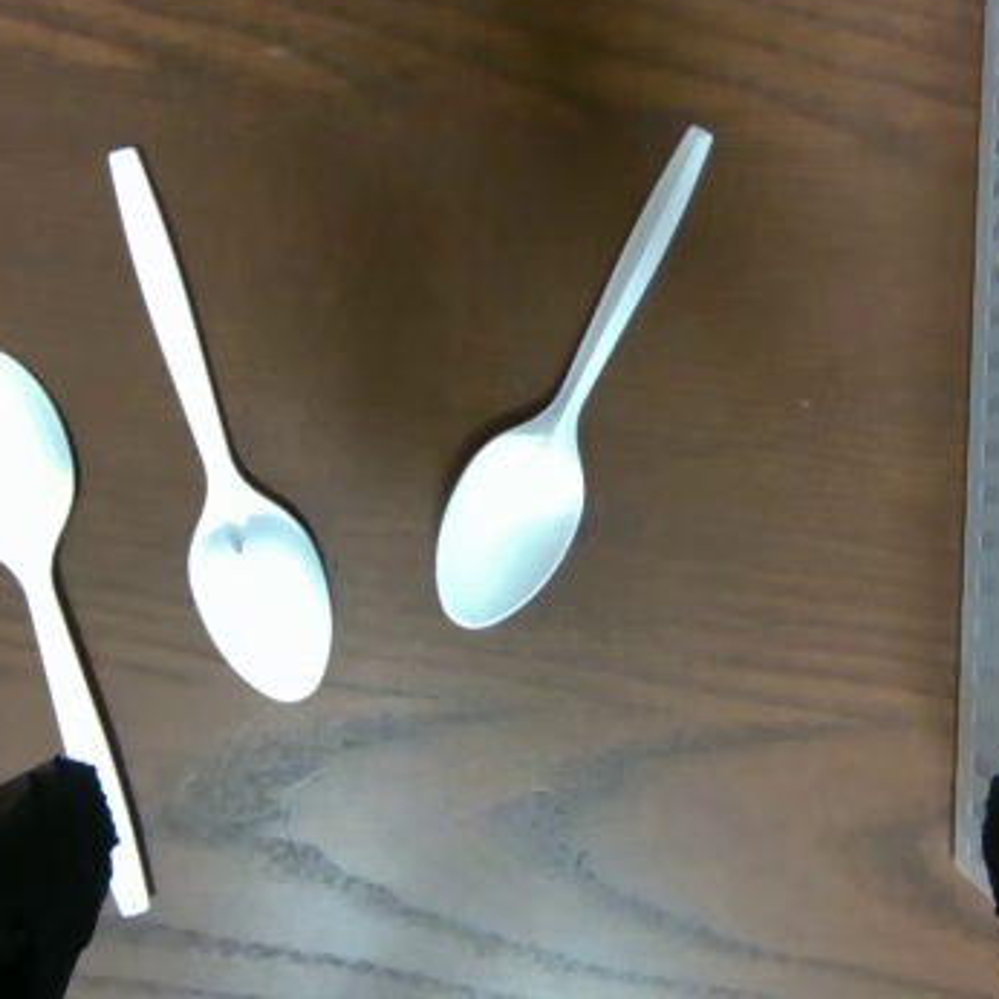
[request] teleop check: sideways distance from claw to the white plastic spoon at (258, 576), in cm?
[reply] My estimate is 8.2 centimetres left.
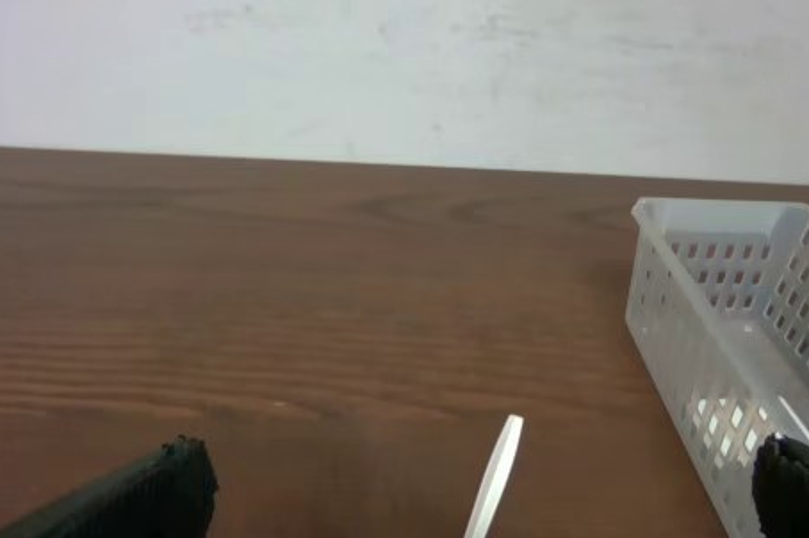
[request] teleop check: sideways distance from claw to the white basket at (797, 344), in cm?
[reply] My estimate is 21.3 centimetres right.
